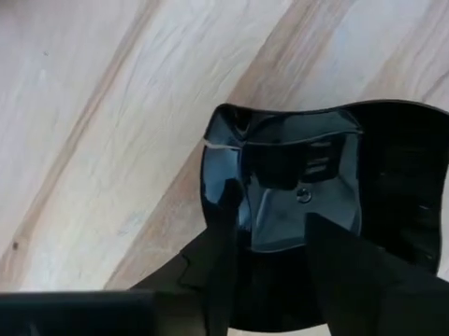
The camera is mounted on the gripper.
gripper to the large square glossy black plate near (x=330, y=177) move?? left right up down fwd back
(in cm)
right by 2.2 cm / up by 1.6 cm / forward by 0.4 cm
